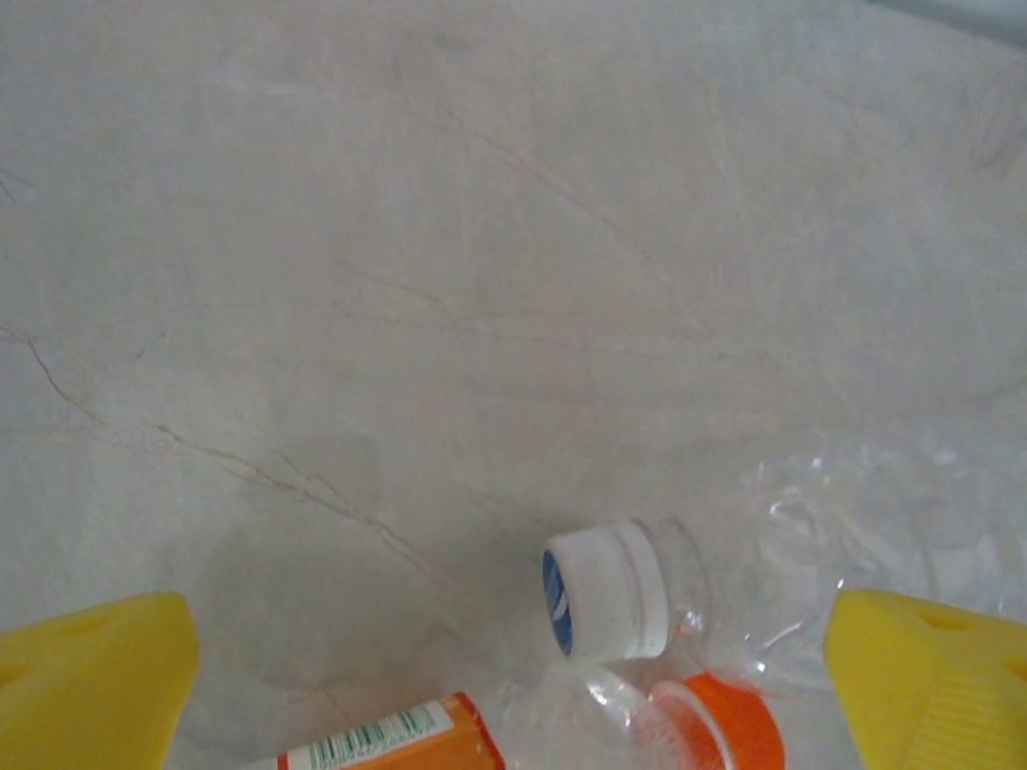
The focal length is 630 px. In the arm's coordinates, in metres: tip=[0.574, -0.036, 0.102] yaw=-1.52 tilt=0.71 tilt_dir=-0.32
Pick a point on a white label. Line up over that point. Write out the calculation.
White label: pixel (426, 721)
Where the gripper would land: (423, 577)
Error right in the image ≈ -0.003 m
Error up in the image ≈ -0.027 m
Image right, in the arm's axes = (cos(yaw), sin(yaw)) = (cos(-1.52), sin(-1.52)) = (0.051, -0.999)
Image up, in the arm's axes = (-sin(yaw), cos(yaw)) = (0.999, 0.051)
Move = error right × image right + error up × image up = -0.003 × (0.051, -0.999) + (-0.027) × (0.999, 0.051) = (-0.027, 0.002) m
Goal = tip + move = (0.574, -0.036) + (-0.027, 0.002) = (0.547, -0.034) m
Length of the move = √((-0.027)² + 0.002²) = 0.027 m
Lined up to begin with (within 0.02 m)? 0.027 ≥ 0.02, so no
